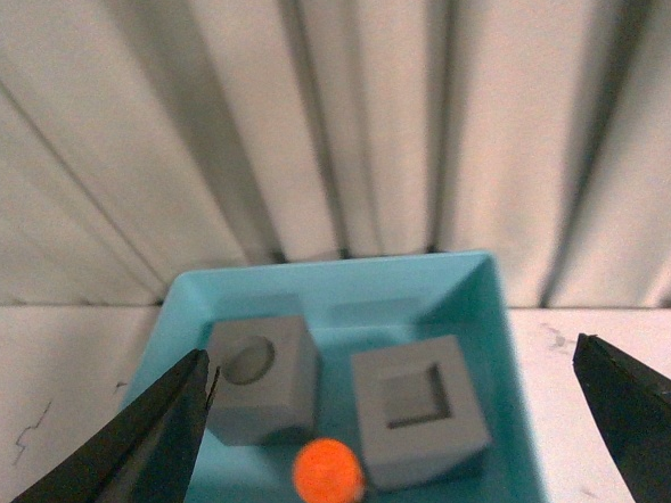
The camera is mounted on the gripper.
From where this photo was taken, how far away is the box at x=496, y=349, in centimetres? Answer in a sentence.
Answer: The box at x=496, y=349 has a depth from the camera of 37.9 cm.
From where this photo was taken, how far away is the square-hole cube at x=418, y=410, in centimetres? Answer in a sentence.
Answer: The square-hole cube at x=418, y=410 has a depth from the camera of 33.7 cm.
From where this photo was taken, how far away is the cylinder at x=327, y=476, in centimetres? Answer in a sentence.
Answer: The cylinder at x=327, y=476 has a depth from the camera of 31.5 cm.
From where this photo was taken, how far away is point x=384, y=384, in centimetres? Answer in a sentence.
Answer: Point x=384, y=384 has a depth from the camera of 35.3 cm.
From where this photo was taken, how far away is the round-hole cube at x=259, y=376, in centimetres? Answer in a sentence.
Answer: The round-hole cube at x=259, y=376 has a depth from the camera of 37.9 cm.
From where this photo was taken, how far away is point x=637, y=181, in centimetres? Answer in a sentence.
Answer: Point x=637, y=181 has a depth from the camera of 32.1 cm.
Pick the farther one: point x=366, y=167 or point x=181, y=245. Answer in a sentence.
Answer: Of point x=366, y=167 and point x=181, y=245, the more distant from the viewpoint is point x=181, y=245.
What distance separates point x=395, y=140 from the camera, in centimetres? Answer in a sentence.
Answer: Judging by eye, point x=395, y=140 is 32.3 cm from the camera.
